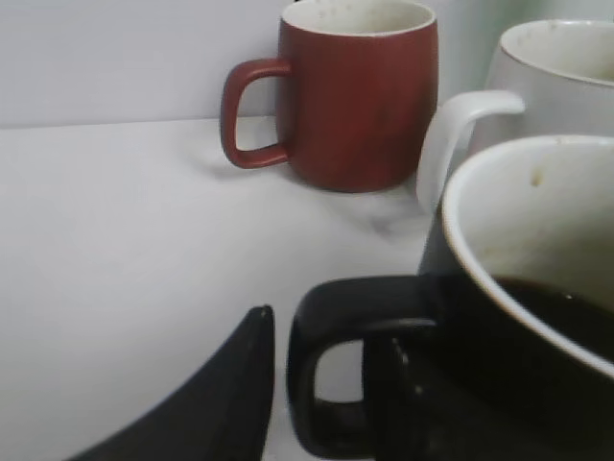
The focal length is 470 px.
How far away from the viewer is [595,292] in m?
0.134

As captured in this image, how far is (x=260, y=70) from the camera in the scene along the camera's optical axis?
224 millimetres

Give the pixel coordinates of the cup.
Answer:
[518, 318]

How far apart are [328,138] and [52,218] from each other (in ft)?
0.465

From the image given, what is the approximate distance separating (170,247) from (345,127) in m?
0.100

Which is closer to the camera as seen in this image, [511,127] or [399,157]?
[511,127]

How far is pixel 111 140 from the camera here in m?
0.301

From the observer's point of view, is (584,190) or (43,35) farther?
(43,35)

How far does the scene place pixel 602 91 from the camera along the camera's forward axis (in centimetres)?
15.5

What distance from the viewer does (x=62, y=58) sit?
30.2 centimetres

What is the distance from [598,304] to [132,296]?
0.162 metres

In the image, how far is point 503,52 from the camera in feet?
0.607

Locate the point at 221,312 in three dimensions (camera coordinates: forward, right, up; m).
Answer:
(0.183, -0.033, -0.038)

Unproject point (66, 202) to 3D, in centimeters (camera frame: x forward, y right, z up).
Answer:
(24.6, -12.4, 0.6)

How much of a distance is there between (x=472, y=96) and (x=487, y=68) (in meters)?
0.193

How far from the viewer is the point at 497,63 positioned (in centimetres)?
18.9

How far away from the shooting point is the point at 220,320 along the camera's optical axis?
0.180 m

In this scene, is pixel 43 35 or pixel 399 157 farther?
pixel 43 35
